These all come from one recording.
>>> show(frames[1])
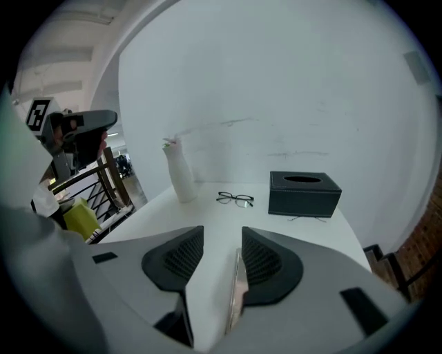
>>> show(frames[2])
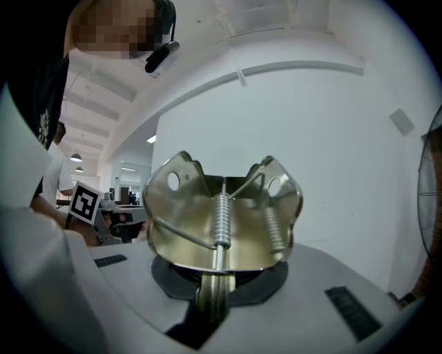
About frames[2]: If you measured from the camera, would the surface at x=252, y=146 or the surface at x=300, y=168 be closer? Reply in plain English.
The surface at x=300, y=168 sits closer.
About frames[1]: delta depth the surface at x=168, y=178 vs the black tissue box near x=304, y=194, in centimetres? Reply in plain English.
Depth difference is 45.0 cm.
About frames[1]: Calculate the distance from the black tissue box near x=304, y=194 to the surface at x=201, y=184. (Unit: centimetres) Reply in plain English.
Close to 45.3 cm.
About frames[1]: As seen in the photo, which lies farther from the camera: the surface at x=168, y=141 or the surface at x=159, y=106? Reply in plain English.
The surface at x=159, y=106 is more distant.
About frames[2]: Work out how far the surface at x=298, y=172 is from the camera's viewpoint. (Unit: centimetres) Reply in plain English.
It's roughly 46.4 cm from the lens.
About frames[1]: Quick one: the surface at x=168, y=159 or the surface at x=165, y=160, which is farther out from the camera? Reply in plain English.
My answer is the surface at x=165, y=160.
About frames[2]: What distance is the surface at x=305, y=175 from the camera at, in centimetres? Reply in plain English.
Around 44.8 cm.
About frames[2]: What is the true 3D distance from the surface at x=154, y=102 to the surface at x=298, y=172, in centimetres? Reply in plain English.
They're about 190.6 cm apart.
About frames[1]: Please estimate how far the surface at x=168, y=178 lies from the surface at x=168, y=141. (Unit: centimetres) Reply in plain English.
Just about 40.3 cm.
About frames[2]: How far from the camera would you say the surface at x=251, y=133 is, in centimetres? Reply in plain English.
About 60.0 cm from the camera.
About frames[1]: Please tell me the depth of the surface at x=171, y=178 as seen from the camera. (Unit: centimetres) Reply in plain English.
Roughly 37.8 cm.
